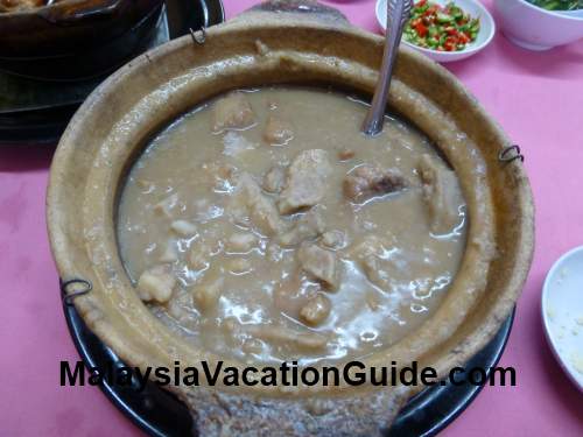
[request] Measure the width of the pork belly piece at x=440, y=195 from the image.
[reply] My estimate is 20 mm.
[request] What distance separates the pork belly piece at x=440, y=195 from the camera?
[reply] That's 375 mm.
